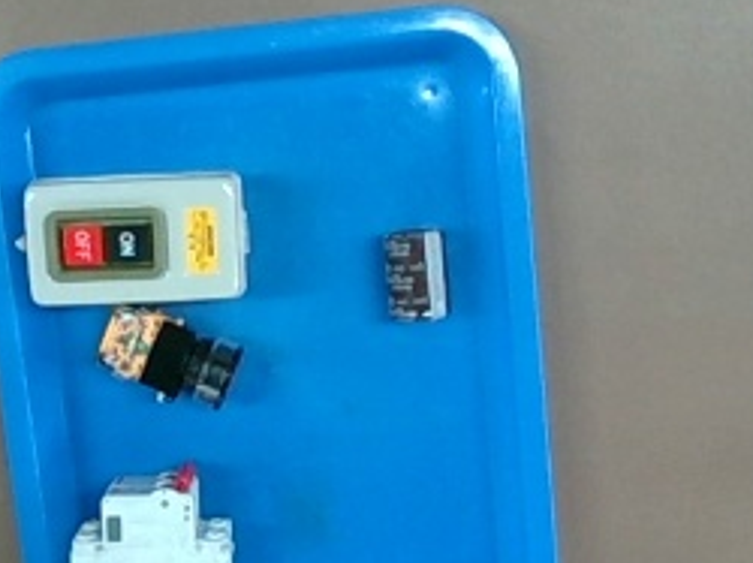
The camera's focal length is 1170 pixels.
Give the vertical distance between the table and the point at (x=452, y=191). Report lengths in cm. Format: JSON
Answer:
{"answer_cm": 0.0}
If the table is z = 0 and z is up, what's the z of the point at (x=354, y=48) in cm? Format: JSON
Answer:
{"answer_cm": 1.9}
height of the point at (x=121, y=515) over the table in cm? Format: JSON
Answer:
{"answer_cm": 3.7}
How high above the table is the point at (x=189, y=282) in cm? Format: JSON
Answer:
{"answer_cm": 5.2}
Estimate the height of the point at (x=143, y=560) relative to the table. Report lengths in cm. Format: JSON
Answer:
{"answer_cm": 3.6}
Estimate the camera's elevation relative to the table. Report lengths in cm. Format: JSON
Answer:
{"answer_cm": 58.2}
